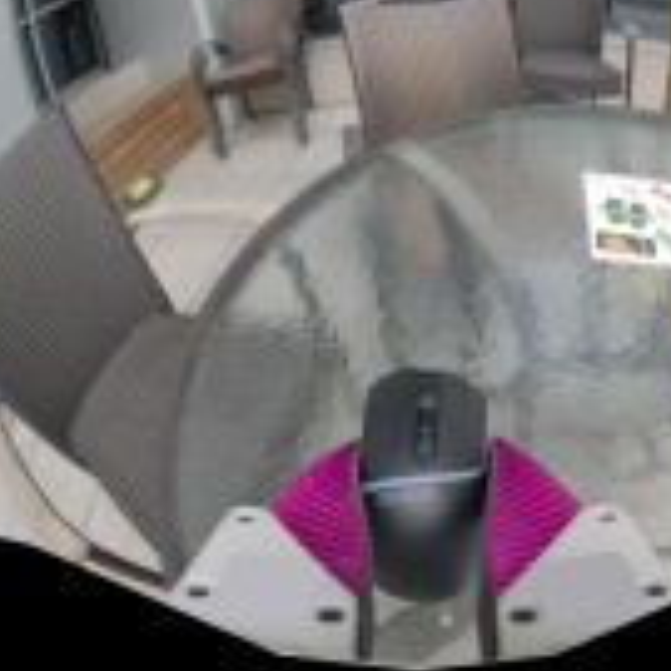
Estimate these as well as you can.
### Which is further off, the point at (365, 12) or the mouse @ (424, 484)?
Looks like the point at (365, 12).

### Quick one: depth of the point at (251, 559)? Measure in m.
The camera is 0.090 metres from the point at (251, 559).

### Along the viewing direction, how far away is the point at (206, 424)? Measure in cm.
Its depth is about 33.2 centimetres.

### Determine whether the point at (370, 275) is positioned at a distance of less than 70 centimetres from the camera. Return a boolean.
true

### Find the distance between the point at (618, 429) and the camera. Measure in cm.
Estimated at 23.8 centimetres.

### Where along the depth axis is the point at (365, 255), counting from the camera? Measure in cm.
The depth is 41.0 centimetres.

